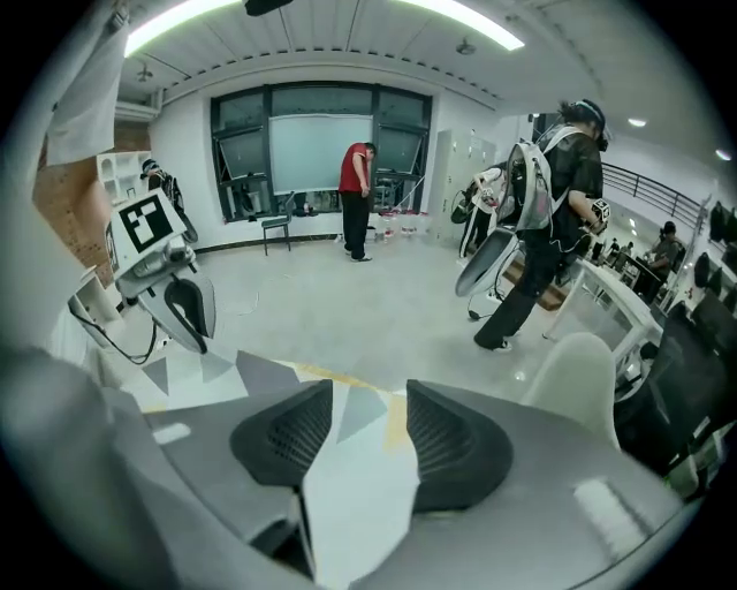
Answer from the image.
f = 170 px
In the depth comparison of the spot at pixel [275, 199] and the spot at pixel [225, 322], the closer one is the spot at pixel [225, 322].
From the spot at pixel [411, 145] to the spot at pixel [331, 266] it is 2.53 m.
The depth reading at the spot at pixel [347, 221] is 1.85 m.
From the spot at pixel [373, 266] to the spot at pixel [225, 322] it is 1.57 m.
